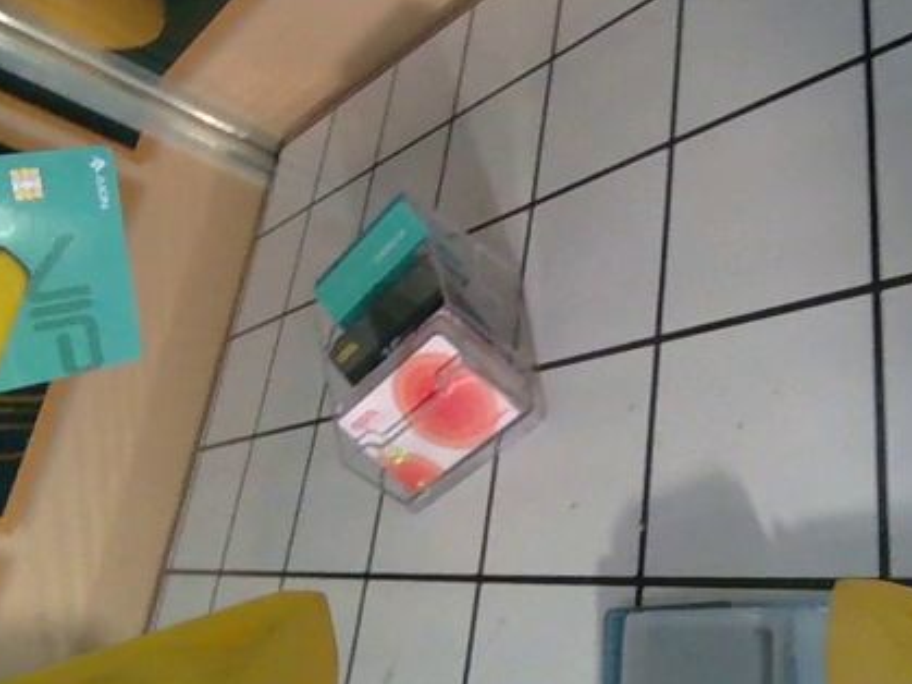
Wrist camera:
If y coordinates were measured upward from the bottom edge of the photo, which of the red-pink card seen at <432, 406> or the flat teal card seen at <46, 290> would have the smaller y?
the red-pink card

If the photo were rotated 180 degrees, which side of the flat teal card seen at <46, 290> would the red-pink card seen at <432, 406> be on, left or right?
left

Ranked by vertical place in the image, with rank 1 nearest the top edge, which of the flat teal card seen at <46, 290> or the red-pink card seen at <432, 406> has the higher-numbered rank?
the red-pink card

